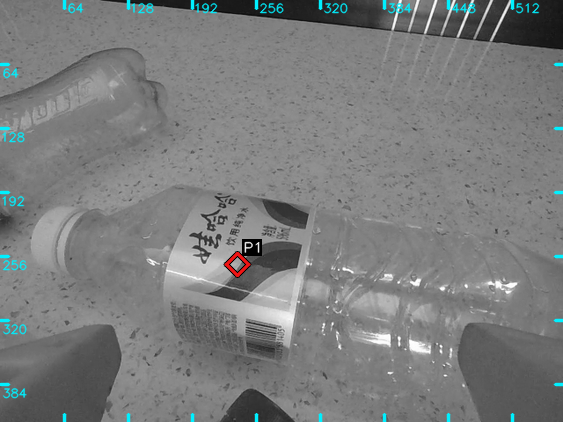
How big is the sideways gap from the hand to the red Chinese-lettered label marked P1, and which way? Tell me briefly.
1.7 centimeters left.
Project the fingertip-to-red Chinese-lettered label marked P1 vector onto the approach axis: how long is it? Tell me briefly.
3.4 centimeters or so.
